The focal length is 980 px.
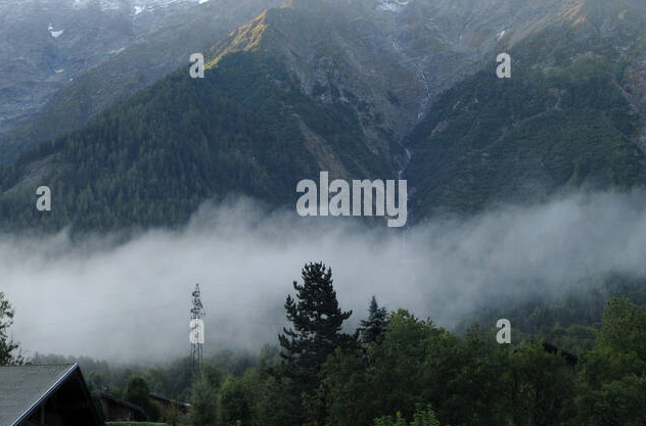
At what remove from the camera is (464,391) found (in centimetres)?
6611

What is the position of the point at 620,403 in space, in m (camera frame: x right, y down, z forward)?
(20.04, 12.79, 65.21)

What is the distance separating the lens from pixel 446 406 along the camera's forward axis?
64747 millimetres

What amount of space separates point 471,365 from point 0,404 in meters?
41.4

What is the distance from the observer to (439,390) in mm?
65727

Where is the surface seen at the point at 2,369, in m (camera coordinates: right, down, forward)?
(-11.70, 5.73, 36.15)

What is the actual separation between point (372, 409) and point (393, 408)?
1.45 metres

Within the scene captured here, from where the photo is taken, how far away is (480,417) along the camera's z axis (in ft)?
214

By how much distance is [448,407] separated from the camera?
64.7 metres

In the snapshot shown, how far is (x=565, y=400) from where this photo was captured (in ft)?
228

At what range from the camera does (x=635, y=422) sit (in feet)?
205

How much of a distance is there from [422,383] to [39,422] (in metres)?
35.2

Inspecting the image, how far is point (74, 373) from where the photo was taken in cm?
3578

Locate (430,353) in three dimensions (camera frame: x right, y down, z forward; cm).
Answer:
(744, 973, 6732)

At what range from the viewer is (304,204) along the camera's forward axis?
73202 mm
